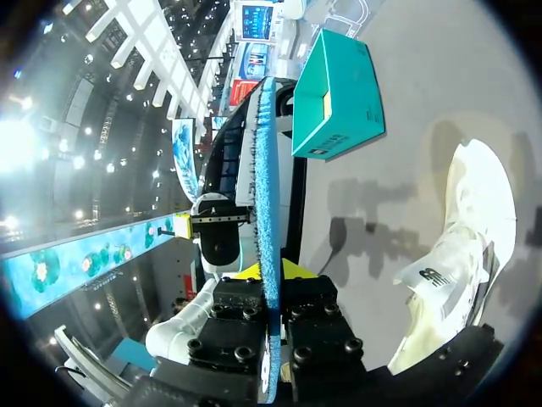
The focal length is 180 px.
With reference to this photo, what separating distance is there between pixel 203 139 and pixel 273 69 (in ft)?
11.735

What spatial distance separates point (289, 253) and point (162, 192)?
218.30 inches

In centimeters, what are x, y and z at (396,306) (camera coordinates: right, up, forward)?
(23.0, -21.0, 23.2)

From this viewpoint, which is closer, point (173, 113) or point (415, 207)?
point (415, 207)

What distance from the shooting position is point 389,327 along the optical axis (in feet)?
0.750

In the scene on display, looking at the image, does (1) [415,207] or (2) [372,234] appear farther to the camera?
(2) [372,234]

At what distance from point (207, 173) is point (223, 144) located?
19.75 inches

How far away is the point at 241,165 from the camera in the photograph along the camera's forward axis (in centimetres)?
248.0

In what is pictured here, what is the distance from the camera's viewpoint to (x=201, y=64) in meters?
5.642

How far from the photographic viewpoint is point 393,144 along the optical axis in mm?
302

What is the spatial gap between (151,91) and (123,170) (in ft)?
9.205

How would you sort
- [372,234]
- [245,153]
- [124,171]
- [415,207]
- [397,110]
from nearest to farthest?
[415,207] → [397,110] → [372,234] → [245,153] → [124,171]

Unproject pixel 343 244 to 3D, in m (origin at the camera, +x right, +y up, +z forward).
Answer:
(0.202, -0.146, 0.493)

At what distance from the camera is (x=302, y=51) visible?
151.10 inches

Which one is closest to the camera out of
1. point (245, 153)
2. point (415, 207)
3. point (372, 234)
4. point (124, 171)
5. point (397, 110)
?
point (415, 207)

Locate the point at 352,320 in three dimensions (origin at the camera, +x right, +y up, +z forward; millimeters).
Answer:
(205, -330, 358)

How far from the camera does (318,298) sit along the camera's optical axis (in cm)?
7.3

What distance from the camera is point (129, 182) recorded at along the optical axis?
4.203 metres

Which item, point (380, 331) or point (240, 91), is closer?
point (380, 331)

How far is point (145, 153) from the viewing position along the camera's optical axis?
185.96 inches

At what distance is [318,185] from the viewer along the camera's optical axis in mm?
751

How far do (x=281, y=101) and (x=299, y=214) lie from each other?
176.9 cm

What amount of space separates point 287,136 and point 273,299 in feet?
9.069
